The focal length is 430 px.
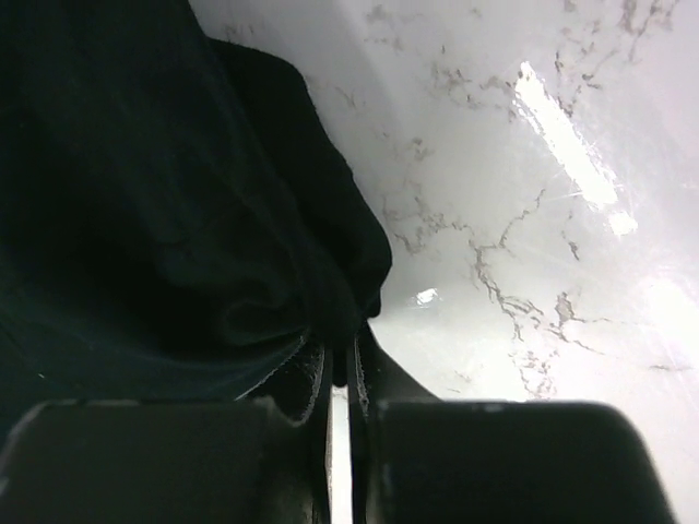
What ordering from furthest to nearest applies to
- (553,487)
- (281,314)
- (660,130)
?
(281,314) > (660,130) > (553,487)

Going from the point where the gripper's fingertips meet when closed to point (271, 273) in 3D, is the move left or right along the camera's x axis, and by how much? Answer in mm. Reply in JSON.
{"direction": "left", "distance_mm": 23}

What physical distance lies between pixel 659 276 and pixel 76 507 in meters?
0.145

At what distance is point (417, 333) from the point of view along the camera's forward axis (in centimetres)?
15.3

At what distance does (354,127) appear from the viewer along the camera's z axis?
0.392 feet

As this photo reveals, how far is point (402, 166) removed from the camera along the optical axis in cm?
12.2

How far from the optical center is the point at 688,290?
0.123m

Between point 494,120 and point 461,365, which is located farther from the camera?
point 461,365

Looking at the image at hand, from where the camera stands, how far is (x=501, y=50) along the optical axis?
0.102 m

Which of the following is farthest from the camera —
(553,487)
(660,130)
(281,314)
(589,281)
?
(281,314)

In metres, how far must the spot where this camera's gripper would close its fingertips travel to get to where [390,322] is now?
0.018

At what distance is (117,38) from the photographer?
0.114 m

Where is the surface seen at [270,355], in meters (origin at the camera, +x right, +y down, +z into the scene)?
(-0.028, 0.034, 0.155)

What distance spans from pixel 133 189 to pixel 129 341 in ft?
0.194

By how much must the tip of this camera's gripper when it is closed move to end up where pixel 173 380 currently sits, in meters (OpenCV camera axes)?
(-0.069, 0.027, 0.023)

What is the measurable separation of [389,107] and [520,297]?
0.072m

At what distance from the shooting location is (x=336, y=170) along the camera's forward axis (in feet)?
0.409

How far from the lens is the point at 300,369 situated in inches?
3.69

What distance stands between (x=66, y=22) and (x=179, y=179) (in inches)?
1.96

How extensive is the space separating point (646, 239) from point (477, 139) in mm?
56

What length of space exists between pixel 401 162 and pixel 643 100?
6.0 centimetres

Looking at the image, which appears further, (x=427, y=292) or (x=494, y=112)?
(x=427, y=292)

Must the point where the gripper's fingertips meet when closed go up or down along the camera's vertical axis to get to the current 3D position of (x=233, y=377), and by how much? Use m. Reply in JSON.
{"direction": "down", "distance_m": 0.023}

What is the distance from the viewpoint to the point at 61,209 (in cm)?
14.6

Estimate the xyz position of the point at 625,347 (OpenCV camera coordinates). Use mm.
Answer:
(91, 28, 138)

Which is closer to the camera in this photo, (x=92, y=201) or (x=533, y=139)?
(x=533, y=139)

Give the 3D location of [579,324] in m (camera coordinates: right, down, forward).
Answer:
(0.075, 0.020, 0.137)
